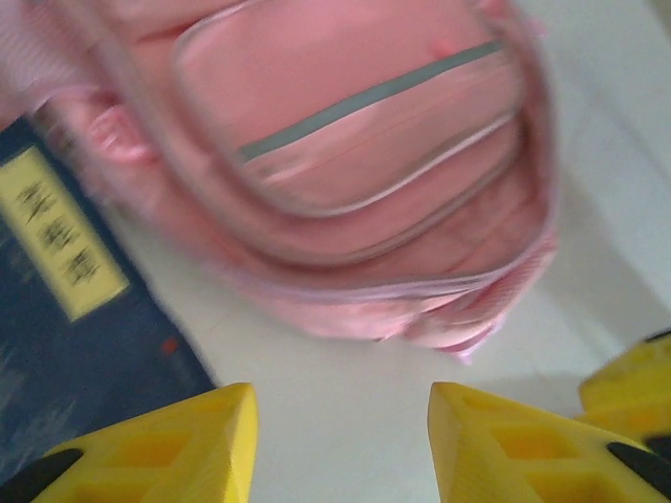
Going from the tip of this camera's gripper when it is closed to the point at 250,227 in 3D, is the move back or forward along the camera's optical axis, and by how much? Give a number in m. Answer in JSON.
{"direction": "forward", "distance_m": 0.136}

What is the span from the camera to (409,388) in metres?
0.284

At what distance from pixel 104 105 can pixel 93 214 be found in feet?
0.206

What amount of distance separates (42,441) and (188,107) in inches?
7.56

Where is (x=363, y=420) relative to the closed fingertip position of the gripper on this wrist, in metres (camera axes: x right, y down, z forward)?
(0.016, 0.076, 0.175)

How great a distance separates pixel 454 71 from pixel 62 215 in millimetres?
265

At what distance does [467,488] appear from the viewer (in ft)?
0.224

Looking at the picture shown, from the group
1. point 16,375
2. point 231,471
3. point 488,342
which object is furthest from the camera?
point 488,342

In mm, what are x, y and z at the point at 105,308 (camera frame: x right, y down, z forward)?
(-129, 32, 229)

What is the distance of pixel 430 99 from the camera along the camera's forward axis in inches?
10.74

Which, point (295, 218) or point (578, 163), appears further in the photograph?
point (578, 163)

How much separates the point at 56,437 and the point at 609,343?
40.3 cm

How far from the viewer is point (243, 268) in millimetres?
223

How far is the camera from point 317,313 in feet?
0.758

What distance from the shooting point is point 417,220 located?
0.254 m

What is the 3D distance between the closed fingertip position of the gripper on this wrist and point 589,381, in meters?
0.139

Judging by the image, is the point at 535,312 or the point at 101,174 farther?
the point at 535,312

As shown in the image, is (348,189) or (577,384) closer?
(348,189)

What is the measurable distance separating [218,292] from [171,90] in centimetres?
12.5

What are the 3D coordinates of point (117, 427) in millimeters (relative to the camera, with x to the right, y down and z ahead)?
(-38, 31, 71)

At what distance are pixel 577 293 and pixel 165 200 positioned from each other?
13.21 inches

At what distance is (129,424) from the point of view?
0.236 feet

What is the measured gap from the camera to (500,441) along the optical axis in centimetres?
6.9

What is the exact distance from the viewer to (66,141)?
0.756ft

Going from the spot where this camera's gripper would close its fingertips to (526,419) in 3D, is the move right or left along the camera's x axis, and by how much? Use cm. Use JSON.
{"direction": "right", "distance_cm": 3.2}

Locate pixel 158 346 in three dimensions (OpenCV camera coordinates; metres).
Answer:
(-0.100, 0.054, 0.231)

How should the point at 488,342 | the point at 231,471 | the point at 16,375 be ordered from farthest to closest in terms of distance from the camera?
the point at 488,342
the point at 16,375
the point at 231,471
